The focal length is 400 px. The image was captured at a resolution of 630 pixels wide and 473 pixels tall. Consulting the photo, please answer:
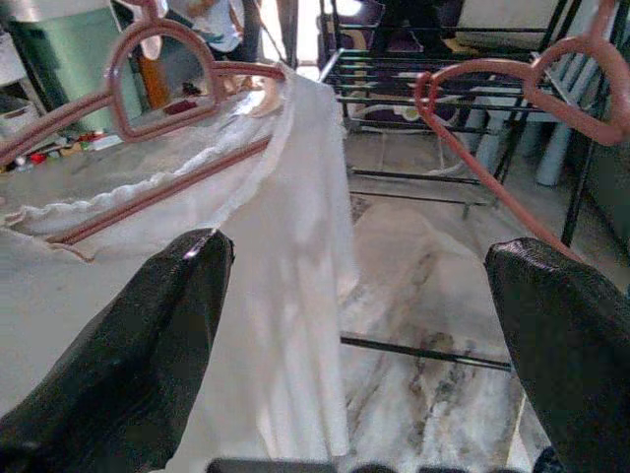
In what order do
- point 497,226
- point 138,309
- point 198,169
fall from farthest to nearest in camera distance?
point 497,226 → point 198,169 → point 138,309

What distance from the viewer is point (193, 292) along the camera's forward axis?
0.074 meters

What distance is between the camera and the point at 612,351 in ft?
0.203

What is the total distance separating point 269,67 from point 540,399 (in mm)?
294

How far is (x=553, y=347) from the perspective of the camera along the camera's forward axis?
0.075 m

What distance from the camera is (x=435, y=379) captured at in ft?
2.845

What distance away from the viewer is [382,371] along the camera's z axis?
88.8 centimetres

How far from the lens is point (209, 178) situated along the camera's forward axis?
0.295 metres

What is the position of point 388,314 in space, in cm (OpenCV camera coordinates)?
(17.9, 20.0, 98.2)

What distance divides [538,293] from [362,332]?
903 mm

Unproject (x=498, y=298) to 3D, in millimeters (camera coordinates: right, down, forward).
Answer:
(45, 16, 97)

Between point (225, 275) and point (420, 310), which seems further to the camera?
point (420, 310)

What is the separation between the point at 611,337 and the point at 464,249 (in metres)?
1.149

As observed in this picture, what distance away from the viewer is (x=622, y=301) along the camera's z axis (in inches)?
2.74

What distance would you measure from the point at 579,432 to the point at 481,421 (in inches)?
33.90

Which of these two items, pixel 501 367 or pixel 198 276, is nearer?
pixel 198 276

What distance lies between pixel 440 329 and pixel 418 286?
13.5 centimetres

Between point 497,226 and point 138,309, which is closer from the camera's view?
point 138,309

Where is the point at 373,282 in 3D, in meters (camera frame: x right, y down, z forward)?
(0.154, 0.129, 1.059)

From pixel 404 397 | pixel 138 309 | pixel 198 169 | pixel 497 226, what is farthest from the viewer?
pixel 497 226

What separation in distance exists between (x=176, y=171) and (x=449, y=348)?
0.821 m

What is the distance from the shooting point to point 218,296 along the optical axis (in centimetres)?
9.1

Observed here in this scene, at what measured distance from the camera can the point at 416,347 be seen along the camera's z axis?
0.924m
